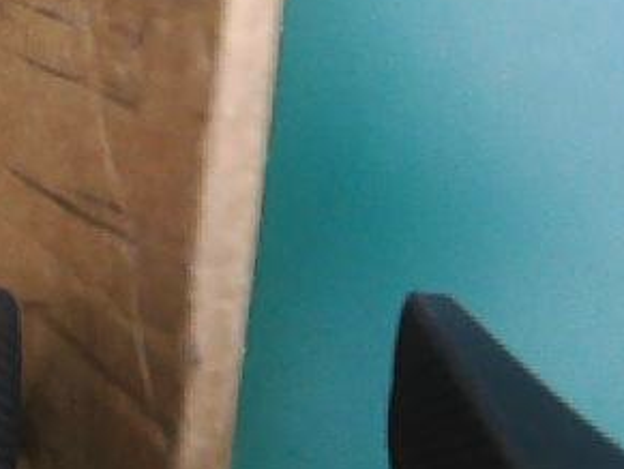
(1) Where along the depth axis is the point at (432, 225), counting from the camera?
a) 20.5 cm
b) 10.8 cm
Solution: a
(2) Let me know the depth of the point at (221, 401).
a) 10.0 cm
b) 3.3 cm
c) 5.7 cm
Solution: a
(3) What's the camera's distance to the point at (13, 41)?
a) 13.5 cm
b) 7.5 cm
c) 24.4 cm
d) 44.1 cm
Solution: a
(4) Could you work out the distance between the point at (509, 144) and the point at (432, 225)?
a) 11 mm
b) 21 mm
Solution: b
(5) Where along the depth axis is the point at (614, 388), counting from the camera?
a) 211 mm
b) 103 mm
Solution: a
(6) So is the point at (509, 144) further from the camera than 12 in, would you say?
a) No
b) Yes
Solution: a
